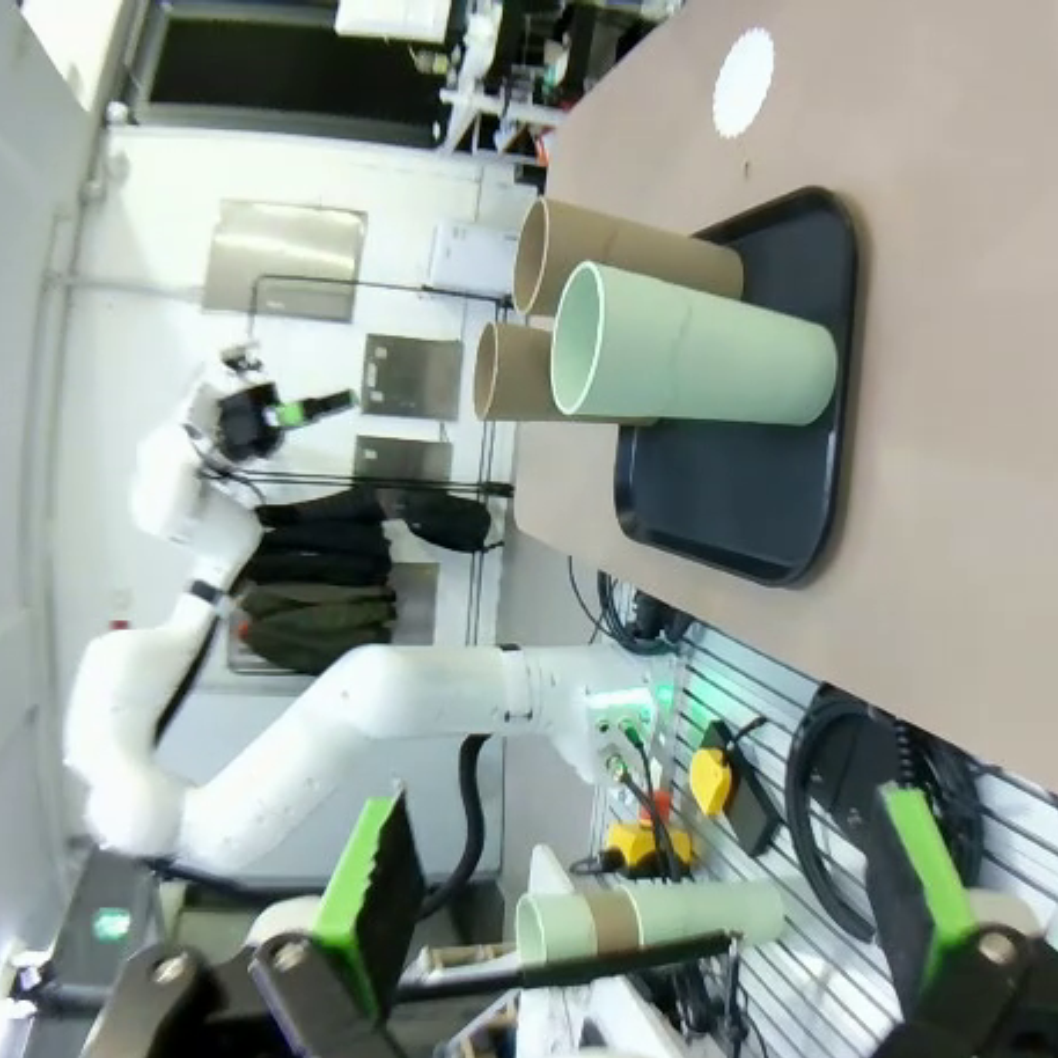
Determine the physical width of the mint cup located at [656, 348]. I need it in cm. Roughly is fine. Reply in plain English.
Maybe 7 centimetres.
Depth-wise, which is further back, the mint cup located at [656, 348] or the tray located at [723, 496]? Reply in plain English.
the tray
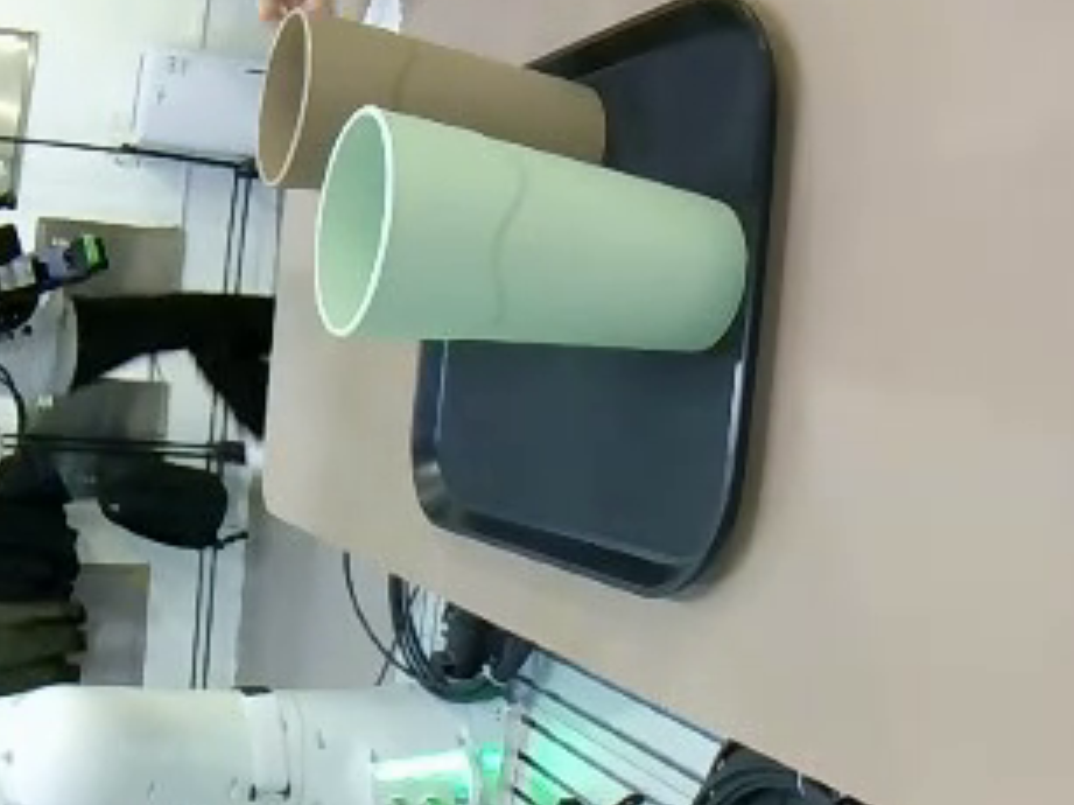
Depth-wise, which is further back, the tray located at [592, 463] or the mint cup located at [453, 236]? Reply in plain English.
the tray
